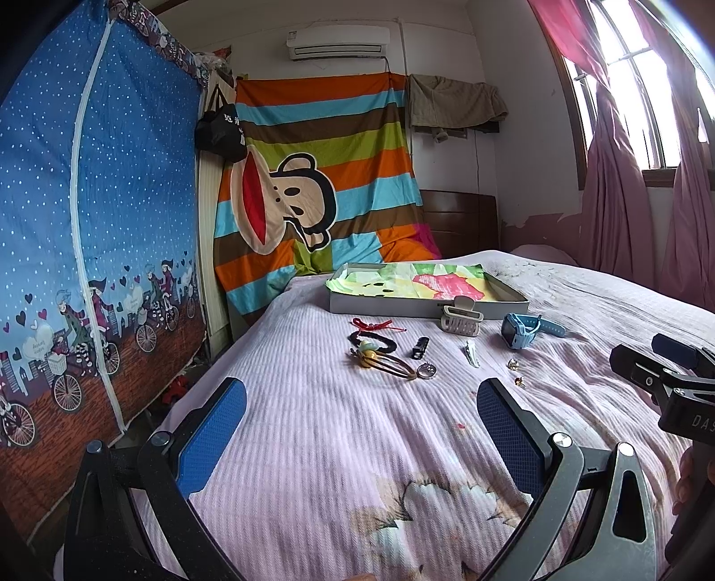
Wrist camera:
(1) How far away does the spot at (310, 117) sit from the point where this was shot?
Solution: 153.0 cm
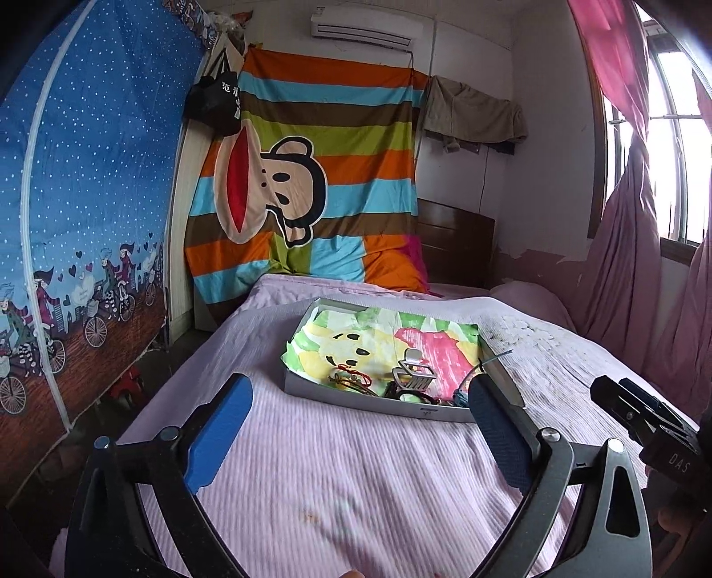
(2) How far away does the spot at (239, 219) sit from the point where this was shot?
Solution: 119.2 cm
